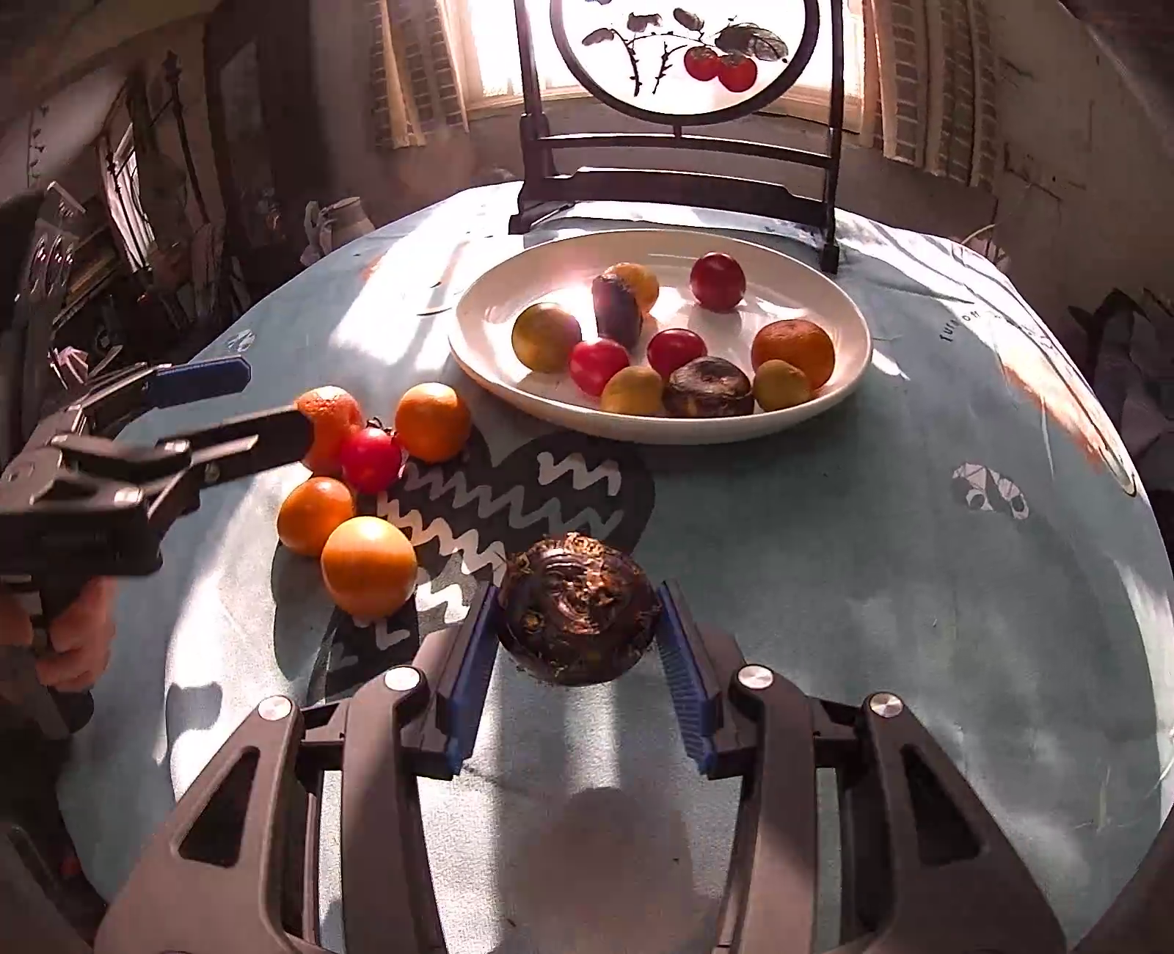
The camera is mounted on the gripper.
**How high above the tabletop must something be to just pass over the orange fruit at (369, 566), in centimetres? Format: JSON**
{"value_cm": 3.3}

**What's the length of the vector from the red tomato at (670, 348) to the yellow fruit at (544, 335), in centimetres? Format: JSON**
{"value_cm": 6.6}

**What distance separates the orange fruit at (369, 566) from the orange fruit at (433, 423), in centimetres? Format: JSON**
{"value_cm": 8.0}

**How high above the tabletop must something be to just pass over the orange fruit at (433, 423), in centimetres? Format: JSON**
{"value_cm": 3.2}

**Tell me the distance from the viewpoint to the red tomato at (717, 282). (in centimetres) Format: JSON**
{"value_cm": 27.3}

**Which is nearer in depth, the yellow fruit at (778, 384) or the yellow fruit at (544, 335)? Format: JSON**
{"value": "yellow fruit at (778, 384)"}

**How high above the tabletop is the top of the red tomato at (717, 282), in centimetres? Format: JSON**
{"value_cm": 3.7}

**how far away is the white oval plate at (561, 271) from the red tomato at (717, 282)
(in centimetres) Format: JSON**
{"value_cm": 12.4}

